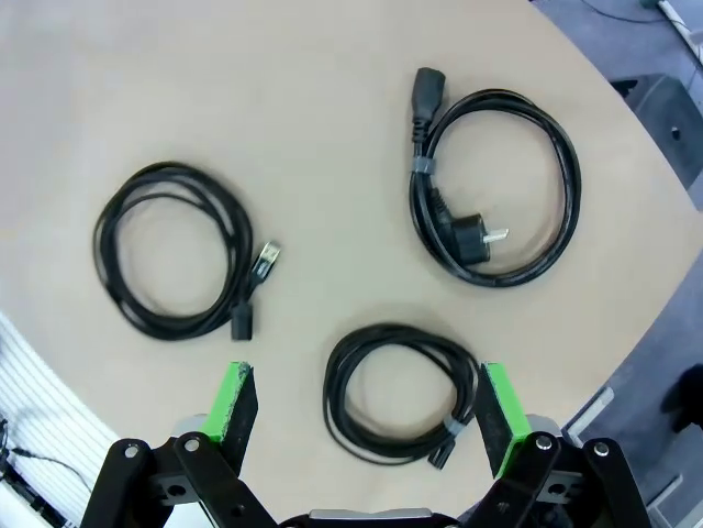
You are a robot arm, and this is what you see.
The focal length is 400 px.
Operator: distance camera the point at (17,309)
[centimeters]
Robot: The depth of the point at (17,309) is 34.1 cm.
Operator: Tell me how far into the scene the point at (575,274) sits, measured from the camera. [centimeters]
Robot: Seen from the camera, the point at (575,274) lies at a depth of 31.4 cm.
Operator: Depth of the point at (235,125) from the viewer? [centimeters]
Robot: The point at (235,125) has a depth from the camera of 29.8 cm.
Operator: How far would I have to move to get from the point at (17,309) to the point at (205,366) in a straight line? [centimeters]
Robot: The estimated distance from the point at (205,366) to the point at (17,309) is 26.0 cm.
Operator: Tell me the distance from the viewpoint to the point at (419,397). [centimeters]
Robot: Along the camera's viewing axis, the point at (419,397) is 34.0 cm out.
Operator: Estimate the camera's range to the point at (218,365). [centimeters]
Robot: Along the camera's viewing axis, the point at (218,365) is 34.0 cm out.
